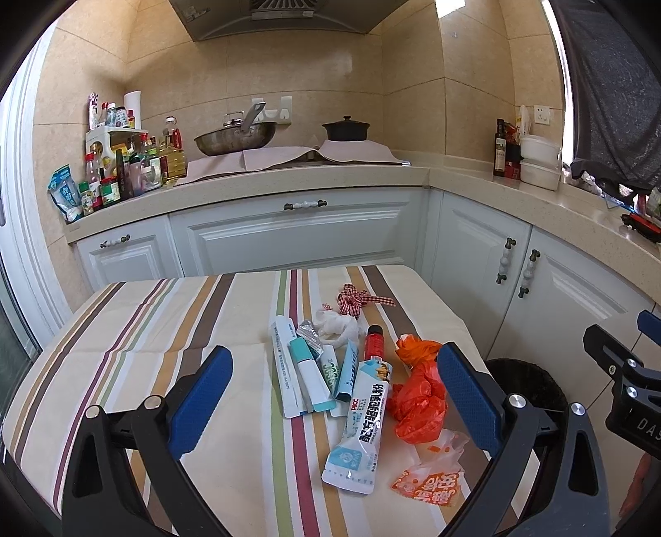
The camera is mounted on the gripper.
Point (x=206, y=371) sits 8.7 centimeters from the camera.
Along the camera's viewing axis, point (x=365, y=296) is 38.2 centimeters out.
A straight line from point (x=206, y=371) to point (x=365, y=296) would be 31.1 centimeters long.
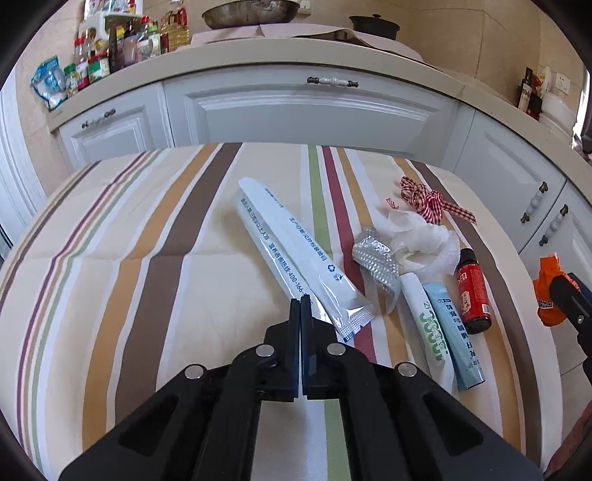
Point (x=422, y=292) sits 13.2 centimeters from the camera.
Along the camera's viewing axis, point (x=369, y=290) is 14.8 centimeters out.
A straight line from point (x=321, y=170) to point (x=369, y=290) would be 16.2 centimeters long.
